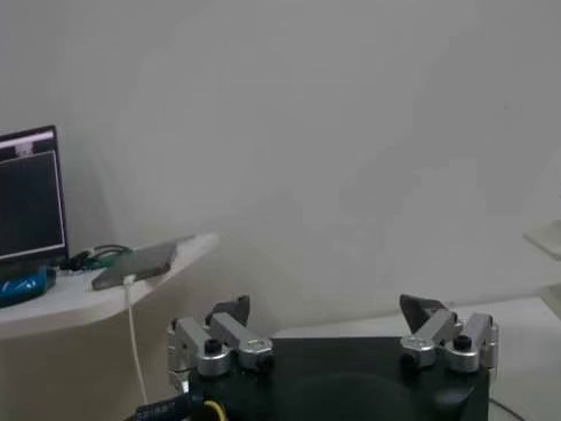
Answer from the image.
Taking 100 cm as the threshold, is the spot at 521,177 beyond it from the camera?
no
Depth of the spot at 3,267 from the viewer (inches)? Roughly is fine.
It's roughly 29 in from the lens.
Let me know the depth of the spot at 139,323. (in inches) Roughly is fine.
Approximately 32 in.
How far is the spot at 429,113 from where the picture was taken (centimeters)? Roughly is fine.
I'd say 62 cm.
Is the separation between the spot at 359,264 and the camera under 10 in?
no
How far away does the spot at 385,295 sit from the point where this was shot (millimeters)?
Looks like 680 mm.
